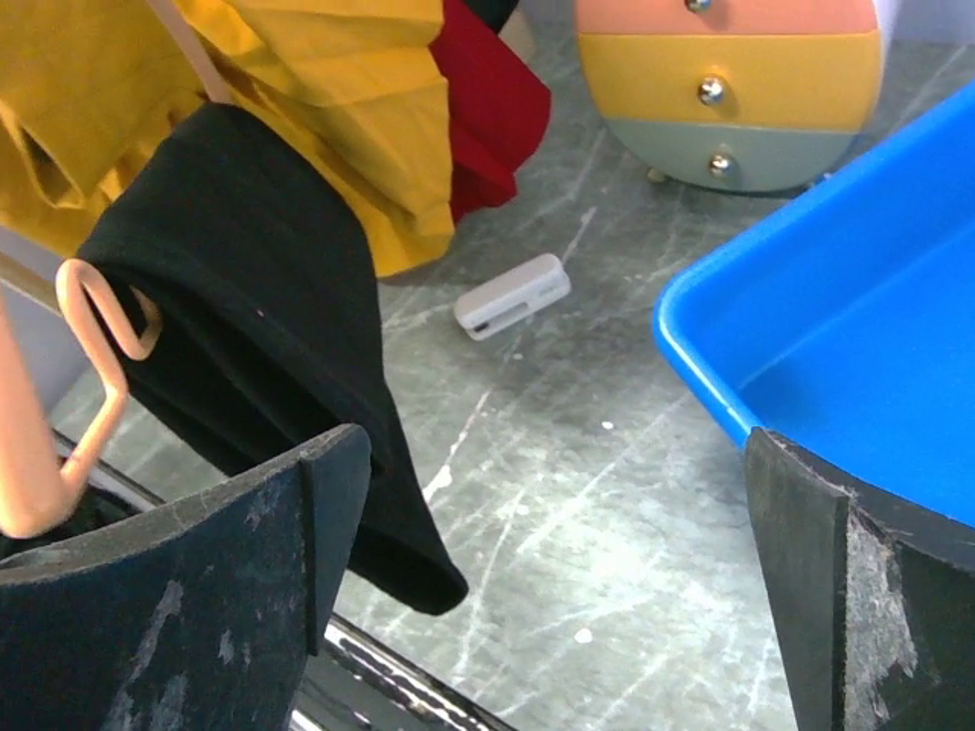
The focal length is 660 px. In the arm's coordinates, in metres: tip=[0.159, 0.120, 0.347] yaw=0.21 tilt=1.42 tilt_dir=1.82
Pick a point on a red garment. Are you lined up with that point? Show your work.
Red garment: at (498, 95)
Where the gripper would land if lowered vertically: (712, 653)
Offset right in the image: about -0.109 m
Offset up in the image: about 0.381 m
Image right, in the arm's axes = (cos(yaw), sin(yaw)) = (cos(0.21), sin(0.21)) = (0.978, 0.208)
Image up, in the arm's axes = (-sin(yaw), cos(yaw)) = (-0.208, 0.978)
Move = offset right * image right + offset up * image up = -0.109 * (0.978, 0.208) + 0.381 * (-0.208, 0.978) = (-0.186, 0.350) m
Goal = tip + move = (0.159, 0.120) + (-0.186, 0.350) = (-0.027, 0.470) m
Distance to move = sqrt((-0.186)^2 + 0.350^2) = 0.396 m
Lined up (within 0.02 m)? 0.396 >= 0.02, so no
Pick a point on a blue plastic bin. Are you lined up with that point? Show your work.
Blue plastic bin: at (951, 323)
Where the gripper would land if lowered vertically: (712, 653)
Offset right in the image: about 0.200 m
Offset up in the image: about 0.220 m
Image right, in the arm's axes = (cos(yaw), sin(yaw)) = (cos(0.21), sin(0.21)) = (0.978, 0.208)
Image up, in the arm's axes = (-sin(yaw), cos(yaw)) = (-0.208, 0.978)
Move = offset right * image right + offset up * image up = 0.200 * (0.978, 0.208) + 0.220 * (-0.208, 0.978) = (0.150, 0.257) m
Goal = tip + move = (0.159, 0.120) + (0.150, 0.257) = (0.309, 0.377) m
Distance to move = sqrt(0.150^2 + 0.257^2) = 0.298 m
Lined up (within 0.02 m)? 0.298 >= 0.02, so no
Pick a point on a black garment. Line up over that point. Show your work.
Black garment: at (229, 235)
Where the gripper would land if lowered vertically: (712, 653)
Offset right in the image: about -0.117 m
Offset up in the image: about 0.089 m
Image right, in the arm's axes = (cos(yaw), sin(yaw)) = (cos(0.21), sin(0.21)) = (0.978, 0.208)
Image up, in the arm's axes = (-sin(yaw), cos(yaw)) = (-0.208, 0.978)
Move = offset right * image right + offset up * image up = -0.117 * (0.978, 0.208) + 0.089 * (-0.208, 0.978) = (-0.133, 0.063) m
Goal = tip + move = (0.159, 0.120) + (-0.133, 0.063) = (0.026, 0.183) m
Distance to move = sqrt((-0.133)^2 + 0.063^2) = 0.147 m
Lined up already (within 0.02 m)? 0.147 >= 0.02, so no
